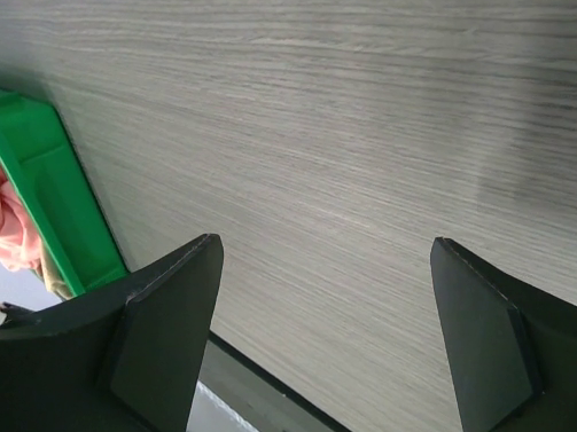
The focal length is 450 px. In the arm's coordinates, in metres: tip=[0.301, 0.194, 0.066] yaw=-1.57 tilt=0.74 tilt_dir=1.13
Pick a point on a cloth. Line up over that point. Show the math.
Cloth: pixel (0, 230)
Going straight down, the gripper lands at: (407, 181)
Offset right in the picture ≈ -0.374 m
Offset up in the picture ≈ -0.164 m
Picture right, in the arm's axes = (cos(yaw), sin(yaw)) = (cos(-1.57), sin(-1.57)) = (0.001, -1.000)
Picture up, in the arm's axes = (-sin(yaw), cos(yaw)) = (1.000, 0.001)
Move = offset right × picture right + offset up × picture up = -0.374 × (0.001, -1.000) + (-0.164) × (1.000, 0.001) = (-0.164, 0.374) m
New position = tip + move = (0.301, 0.194) + (-0.164, 0.374) = (0.137, 0.568) m
Distance to move = √((-0.164)² + 0.374²) = 0.408 m
Lined up already (within 0.02 m)? 0.408 ≥ 0.02, so no
